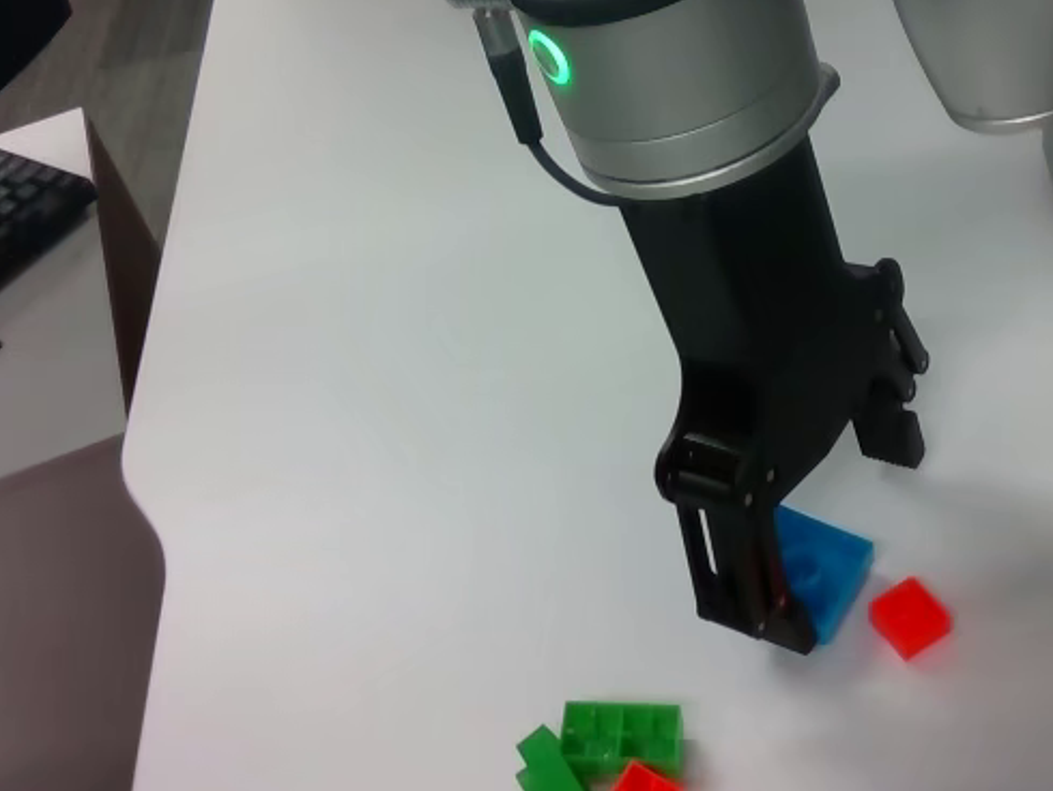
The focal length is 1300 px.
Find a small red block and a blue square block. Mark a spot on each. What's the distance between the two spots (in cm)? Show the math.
Small red block: at (910, 615), depth: about 35.4 cm
Blue square block: at (828, 559), depth: about 36.9 cm
Gap in the image plane: about 2.3 cm
Depth gap = 36.9 - 35.4 = 1.5 cm
Total distance = sqrt(gap in the image plane^2 + depth gap^2) = sqrt(2.3^2 + 1.5^2) = 2.7 cm
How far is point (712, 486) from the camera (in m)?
0.30
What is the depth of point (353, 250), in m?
0.52
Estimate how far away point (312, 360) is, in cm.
47.7
